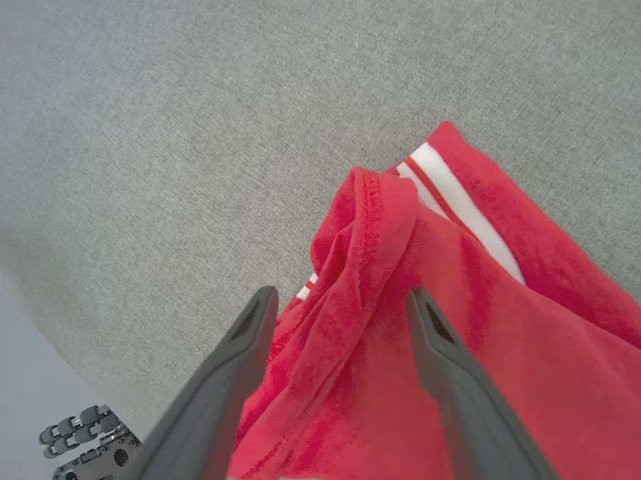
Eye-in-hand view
Question: Say whether point (19, 278) is located less than 40 centimeters from the camera that shot this.
Answer: Yes

Question: point (172, 285) further than 30 centimeters from cam
Answer: No

Question: From the camera's point of view, is point (100, 279) more than 45 centimeters away?
Answer: No

Question: Checking: how far is point (507, 220) from my camera right now?
Answer: 14.4 centimeters

